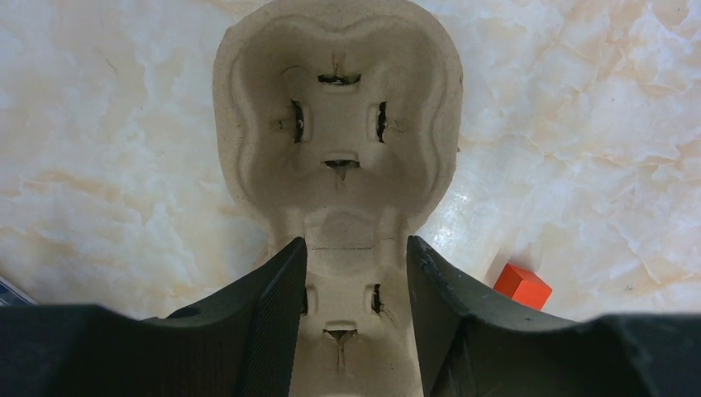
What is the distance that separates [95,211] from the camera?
0.797 feet

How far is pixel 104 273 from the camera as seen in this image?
255 millimetres

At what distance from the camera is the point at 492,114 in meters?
0.238

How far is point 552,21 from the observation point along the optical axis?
0.738 feet

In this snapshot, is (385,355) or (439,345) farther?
(385,355)

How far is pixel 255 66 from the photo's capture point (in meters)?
0.153

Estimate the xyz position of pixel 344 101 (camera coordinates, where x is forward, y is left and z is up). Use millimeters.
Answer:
(192, 6, 52)

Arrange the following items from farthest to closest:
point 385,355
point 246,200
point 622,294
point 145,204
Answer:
point 622,294 → point 145,204 → point 385,355 → point 246,200

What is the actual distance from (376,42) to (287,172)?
78 mm

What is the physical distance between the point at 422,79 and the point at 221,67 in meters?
0.086

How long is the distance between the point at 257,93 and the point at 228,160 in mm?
32

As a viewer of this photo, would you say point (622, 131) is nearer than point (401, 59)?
No

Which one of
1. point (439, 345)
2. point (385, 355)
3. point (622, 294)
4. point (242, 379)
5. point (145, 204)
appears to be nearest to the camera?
point (242, 379)

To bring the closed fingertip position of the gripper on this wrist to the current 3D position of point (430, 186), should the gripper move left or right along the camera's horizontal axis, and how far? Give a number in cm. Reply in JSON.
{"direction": "right", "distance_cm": 3.4}

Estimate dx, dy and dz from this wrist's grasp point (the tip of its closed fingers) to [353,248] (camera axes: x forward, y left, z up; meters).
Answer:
(0.020, 0.001, -0.004)

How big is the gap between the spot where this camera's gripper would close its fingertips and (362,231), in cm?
1.9

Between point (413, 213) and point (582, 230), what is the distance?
17.0 cm

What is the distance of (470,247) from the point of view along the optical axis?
26.2 cm

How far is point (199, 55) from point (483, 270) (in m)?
0.244

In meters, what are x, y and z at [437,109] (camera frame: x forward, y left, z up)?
(0.156, -0.036, 0.039)

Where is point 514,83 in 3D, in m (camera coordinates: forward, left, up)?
(0.234, -0.104, 0.075)

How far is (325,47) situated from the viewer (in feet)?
0.510

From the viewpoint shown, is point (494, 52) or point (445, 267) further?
point (494, 52)

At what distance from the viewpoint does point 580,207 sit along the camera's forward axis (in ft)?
0.845

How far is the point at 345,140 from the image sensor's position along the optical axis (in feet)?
0.648

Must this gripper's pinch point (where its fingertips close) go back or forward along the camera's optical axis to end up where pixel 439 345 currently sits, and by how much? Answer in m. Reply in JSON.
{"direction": "back", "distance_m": 0.059}

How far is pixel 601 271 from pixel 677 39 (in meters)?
0.167
